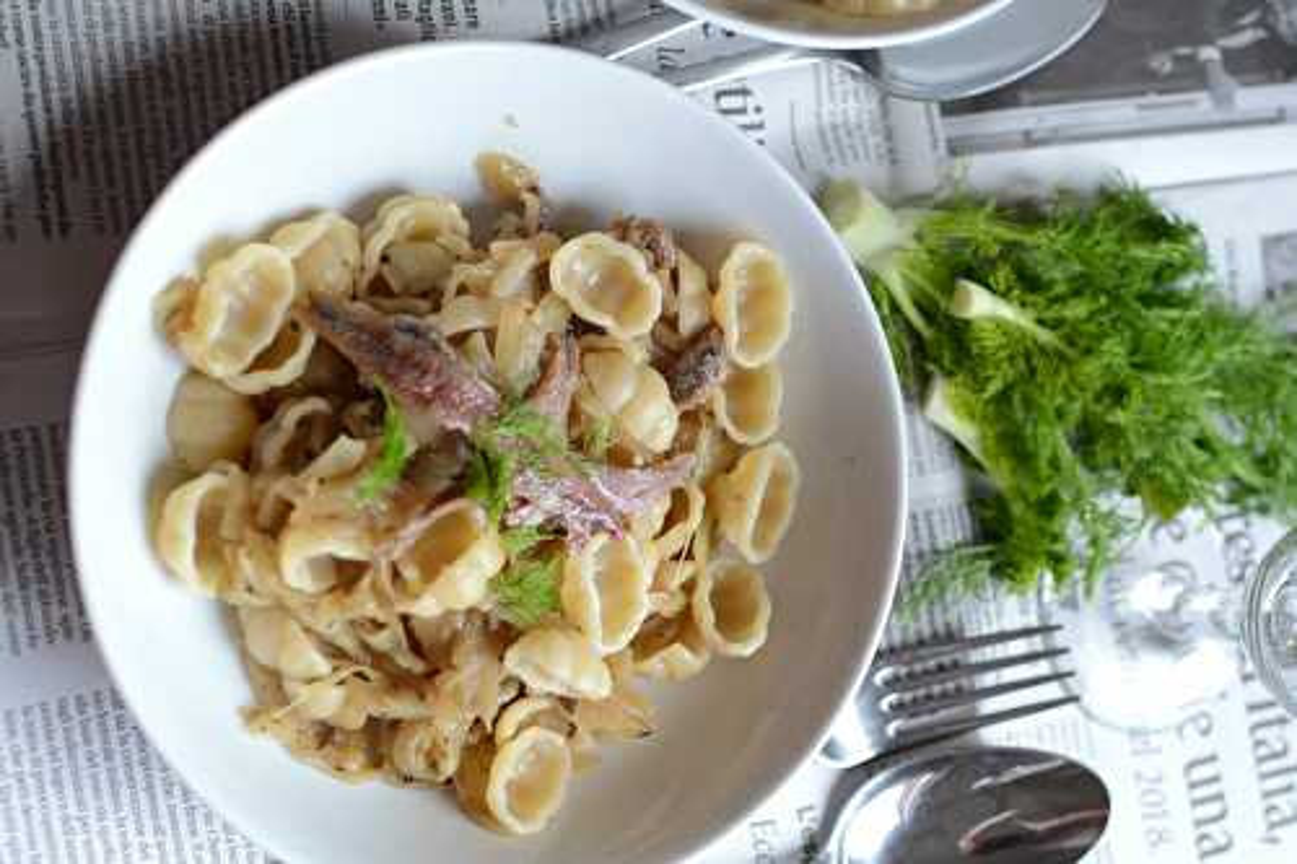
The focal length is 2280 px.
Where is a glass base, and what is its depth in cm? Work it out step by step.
Pixel: (1153, 629)
Edge pixels: (1088, 714), (1225, 533)
Span in pixels = sqrt((1225 - 1088)^2 + (714 - 533)^2) = 227 px
Real span: about 6.1 cm
Depth = focal length * real span / span in pixels = 2280 * 6.1 / 227 = 61.3 cm
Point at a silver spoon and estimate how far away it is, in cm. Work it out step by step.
Pixel: (966, 810)
Edge pixels: (826, 818), (1108, 803)
Span in pixels = sqrt((1108 - 826)^2 + (818 - 803)^2) = 282 px
Real span: about 7.1 cm
Depth = focal length * real span / span in pixels = 2280 * 7.1 / 282 = 57.4 cm
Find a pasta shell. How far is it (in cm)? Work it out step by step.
Pixel: (237, 310)
Edge pixels: (198, 367), (278, 250)
Span in pixels = sqrt((278 - 198)^2 + (367 - 250)^2) = 142 px
Real span: about 3.0 cm
Depth = focal length * real span / span in pixels = 2280 * 3.0 / 142 = 48.2 cm
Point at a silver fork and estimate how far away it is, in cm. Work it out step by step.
Pixel: (927, 707)
Edge pixels: (802, 852), (1057, 629)
Span in pixels = sqrt((1057 - 802)^2 + (852 - 629)^2) = 339 px
Real span: about 8.4 cm
Depth = focal length * real span / span in pixels = 2280 * 8.4 / 339 = 56.5 cm
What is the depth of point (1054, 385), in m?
0.57
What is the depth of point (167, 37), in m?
0.51
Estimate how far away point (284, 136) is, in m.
0.47
